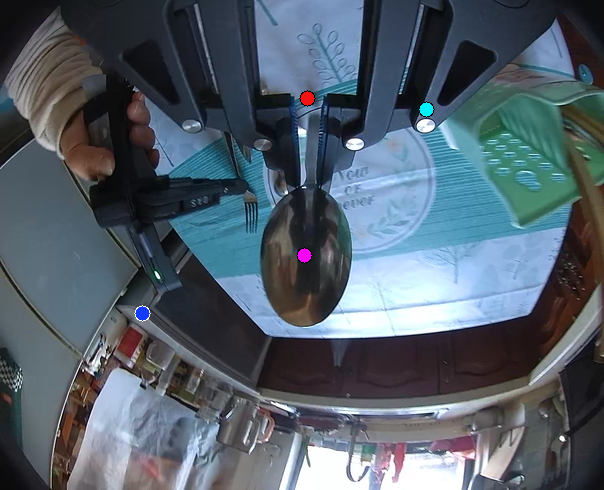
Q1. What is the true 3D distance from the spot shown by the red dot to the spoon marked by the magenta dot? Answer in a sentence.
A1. The distance of the spot shown by the red dot from the spoon marked by the magenta dot is about 7.6 inches.

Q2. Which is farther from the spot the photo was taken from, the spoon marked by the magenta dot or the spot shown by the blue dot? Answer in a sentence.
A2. Of the spoon marked by the magenta dot and the spot shown by the blue dot, the more remote from the camera is the spot shown by the blue dot.

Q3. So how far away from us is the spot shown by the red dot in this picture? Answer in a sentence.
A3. The depth of the spot shown by the red dot is 8.0 inches.

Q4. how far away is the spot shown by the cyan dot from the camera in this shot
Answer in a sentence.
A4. The distance between the camera and the spot shown by the cyan dot comes out to 2.4 inches.

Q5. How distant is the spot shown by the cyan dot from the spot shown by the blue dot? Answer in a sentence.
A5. Between the spot shown by the blue dot and the spot shown by the cyan dot, the distance is 29.3 inches.

